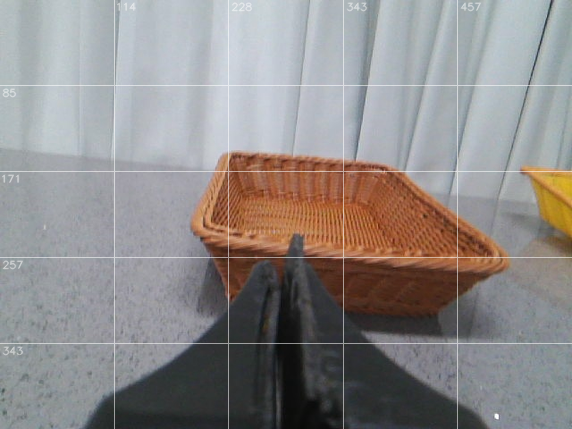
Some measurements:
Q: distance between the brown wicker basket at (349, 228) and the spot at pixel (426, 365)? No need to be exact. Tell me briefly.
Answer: They're about 237 mm apart.
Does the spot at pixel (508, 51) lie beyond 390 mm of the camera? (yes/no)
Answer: Yes.
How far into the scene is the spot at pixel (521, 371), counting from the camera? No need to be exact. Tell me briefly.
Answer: That's 306 mm.
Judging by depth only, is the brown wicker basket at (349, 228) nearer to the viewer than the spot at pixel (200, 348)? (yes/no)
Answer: No.
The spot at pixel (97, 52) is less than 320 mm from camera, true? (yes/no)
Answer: No.
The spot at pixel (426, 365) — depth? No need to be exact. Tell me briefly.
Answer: Roughly 300 mm from the viewpoint.
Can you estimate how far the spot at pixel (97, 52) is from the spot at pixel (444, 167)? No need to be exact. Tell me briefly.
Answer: Approximately 639 mm.
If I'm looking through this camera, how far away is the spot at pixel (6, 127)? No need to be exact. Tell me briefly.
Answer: The spot at pixel (6, 127) sits about 752 mm away.
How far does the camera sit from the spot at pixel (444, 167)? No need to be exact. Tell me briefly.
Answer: That's 825 mm.
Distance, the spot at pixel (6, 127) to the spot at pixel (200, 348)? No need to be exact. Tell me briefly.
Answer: roughly 835 mm
